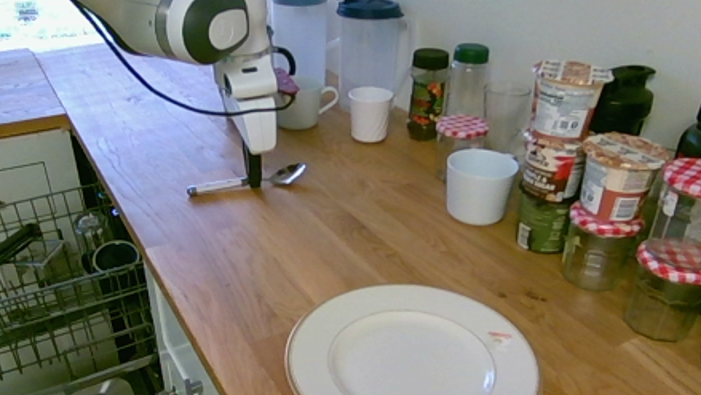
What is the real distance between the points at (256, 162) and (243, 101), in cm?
14.2
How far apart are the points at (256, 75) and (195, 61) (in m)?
0.098
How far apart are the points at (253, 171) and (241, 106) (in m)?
0.158
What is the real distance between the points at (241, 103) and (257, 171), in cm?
16.1
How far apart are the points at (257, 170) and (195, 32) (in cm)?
27.7
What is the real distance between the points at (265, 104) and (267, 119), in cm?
1.9
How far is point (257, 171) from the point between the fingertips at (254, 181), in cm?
2.7
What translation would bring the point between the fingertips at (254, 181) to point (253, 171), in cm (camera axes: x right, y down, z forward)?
0.0, -1.2, -2.5
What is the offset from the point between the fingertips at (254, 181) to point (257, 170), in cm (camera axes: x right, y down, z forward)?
0.7, -1.5, -2.5
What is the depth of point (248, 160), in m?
0.955
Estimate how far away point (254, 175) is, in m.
0.979
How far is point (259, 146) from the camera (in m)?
0.856
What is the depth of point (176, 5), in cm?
73.6
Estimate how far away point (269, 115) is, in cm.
84.0
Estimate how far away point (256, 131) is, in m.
0.844
